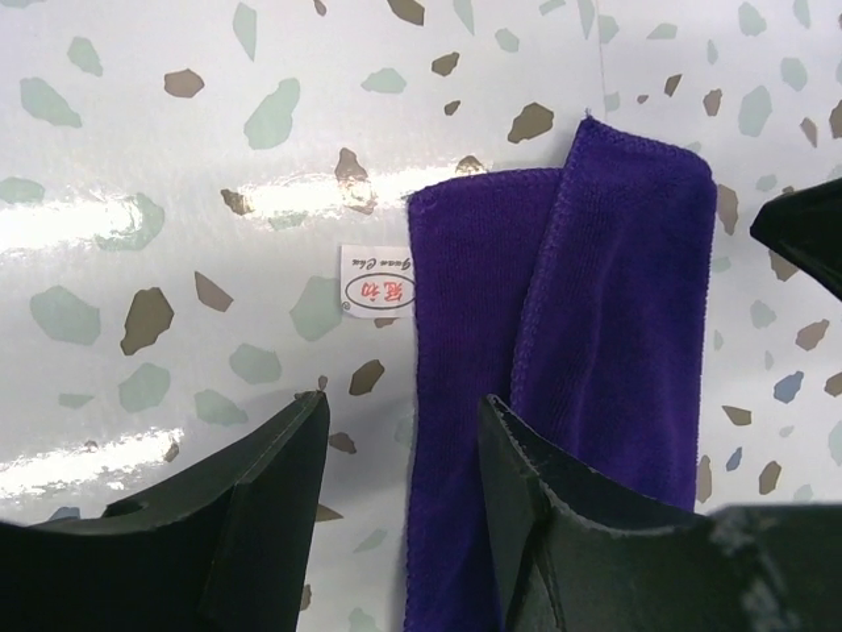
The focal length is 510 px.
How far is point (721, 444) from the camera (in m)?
0.220
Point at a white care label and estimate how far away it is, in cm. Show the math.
Position in the image: (375, 273)
Edge pixels: (341, 281), (413, 281)
Apparent size = 413 - 341 = 72 px
Real size ≈ 2.4 cm
Depth = focal length · real size / apparent size = 510 · 2.4 / 72 = 17.0 cm
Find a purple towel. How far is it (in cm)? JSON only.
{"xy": [562, 279], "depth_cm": 16.2}
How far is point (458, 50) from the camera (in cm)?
16.8
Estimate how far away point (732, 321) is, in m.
0.215
